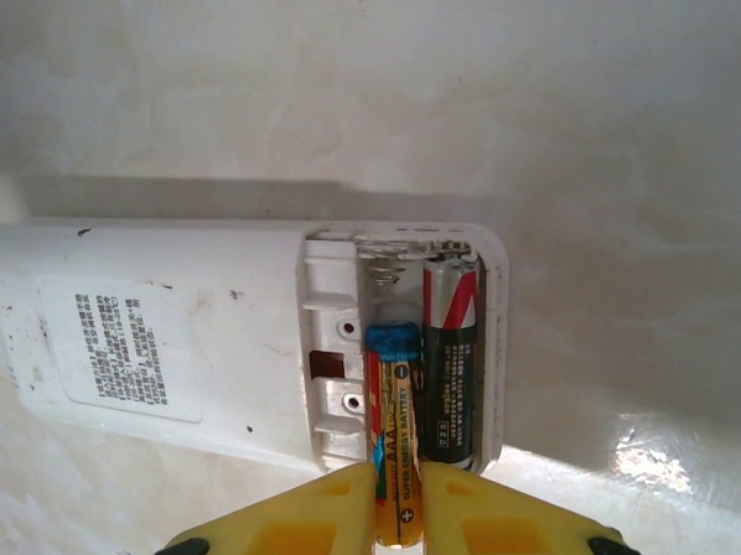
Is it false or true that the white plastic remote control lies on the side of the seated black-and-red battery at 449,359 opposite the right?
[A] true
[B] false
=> A
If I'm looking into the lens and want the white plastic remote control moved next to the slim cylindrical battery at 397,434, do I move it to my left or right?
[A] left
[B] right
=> A
